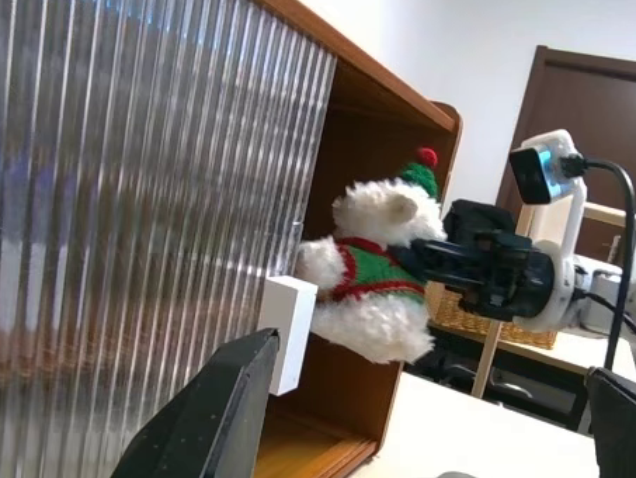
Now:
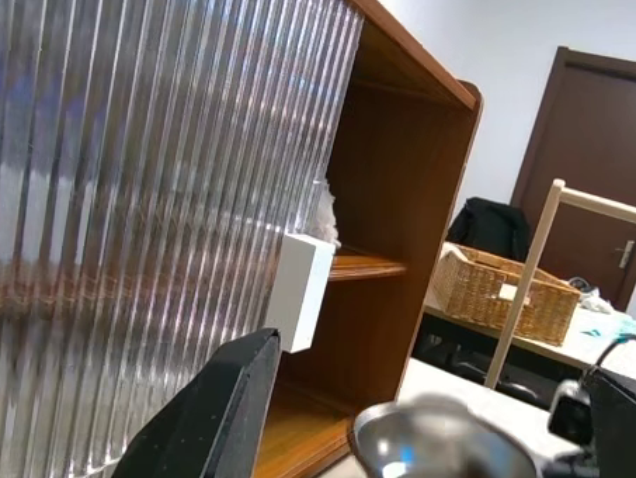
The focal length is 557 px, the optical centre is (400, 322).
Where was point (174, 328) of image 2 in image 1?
[157, 384]
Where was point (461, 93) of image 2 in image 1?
[439, 118]
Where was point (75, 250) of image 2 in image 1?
[52, 320]
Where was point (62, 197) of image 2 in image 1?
[36, 266]
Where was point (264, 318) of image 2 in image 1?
hidden
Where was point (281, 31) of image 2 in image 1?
[252, 85]
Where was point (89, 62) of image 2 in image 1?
[56, 137]
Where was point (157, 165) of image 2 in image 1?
[132, 227]
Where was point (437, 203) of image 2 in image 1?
hidden
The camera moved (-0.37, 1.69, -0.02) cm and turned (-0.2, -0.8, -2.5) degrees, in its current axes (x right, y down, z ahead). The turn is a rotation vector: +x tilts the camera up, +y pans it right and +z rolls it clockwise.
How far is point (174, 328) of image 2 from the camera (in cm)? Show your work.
Match in image 1: (157, 384)
Lens distortion: small
With the camera's turn undone = (157, 384) rotated by (0.2, 0.8, 2.5) degrees = (164, 371)
Parallax in y = 371 − 328 = 43 px
Pixels from centre = 371 − 322 = 49 px
Depth = (focal length × move down − pixels from centre × move ahead) / parallax = (557 × 1.69 − 49 × (-0.02)) / 43 = (941.33 − (-0.98)) / 43 = 942.31 / 43 = 21.9 cm
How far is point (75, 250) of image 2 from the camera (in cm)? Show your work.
Match in image 1: (52, 320)
Lens distortion: small
With the camera's turn undone = (52, 320) rotated by (0.2, 0.8, 2.5) degrees = (63, 303)
Parallax in y = 303 − 250 = 53 px
Pixels from centre = 303 − 322 = -19 px
Depth = (focal length × move down − pixels from centre × move ahead) / parallax = (557 × 1.69 − (-19) × (-0.02)) / 53 = (941.33 − 0.38) / 53 = 940.95 / 53 = 17.8 cm
